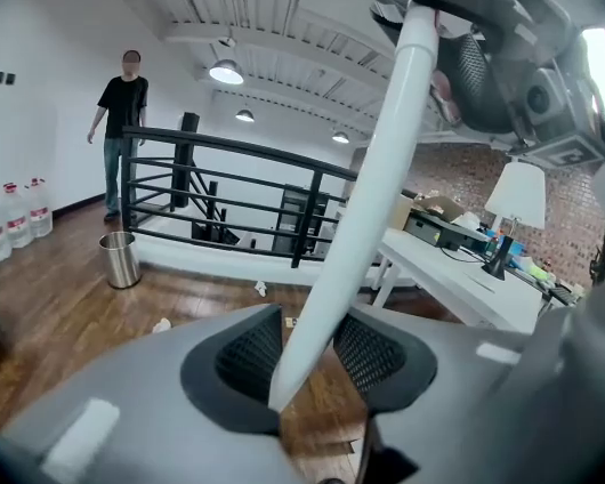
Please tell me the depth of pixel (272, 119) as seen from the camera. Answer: Maybe 200.5 in.
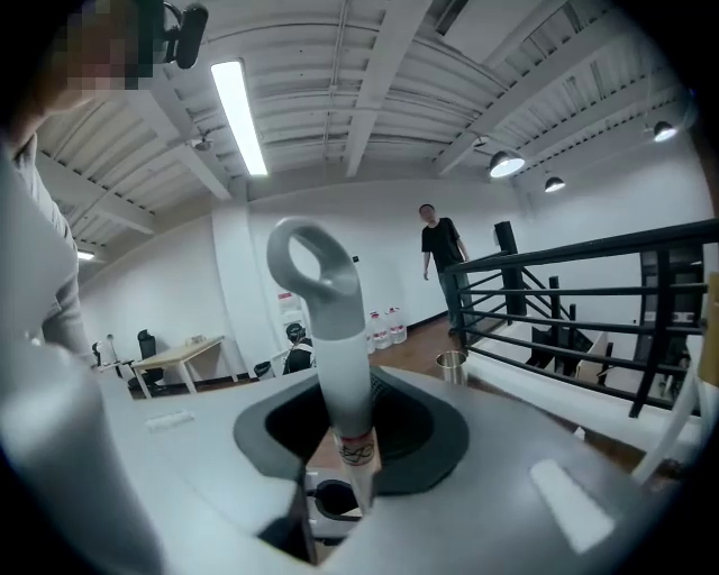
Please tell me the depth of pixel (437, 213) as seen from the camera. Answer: Maybe 114.0 in.
